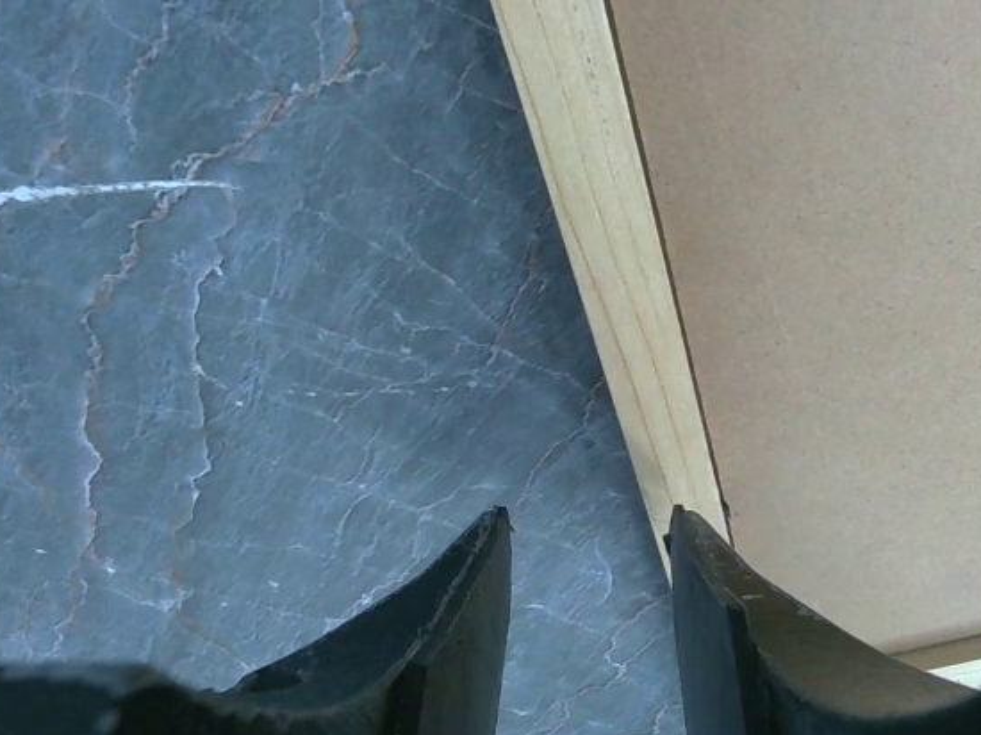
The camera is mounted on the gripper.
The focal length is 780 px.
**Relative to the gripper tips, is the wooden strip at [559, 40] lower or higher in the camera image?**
In the camera image, the wooden strip at [559, 40] appears higher than the gripper tips.

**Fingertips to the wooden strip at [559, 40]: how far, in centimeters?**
That's about 8.4 cm.

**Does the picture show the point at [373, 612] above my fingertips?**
No.

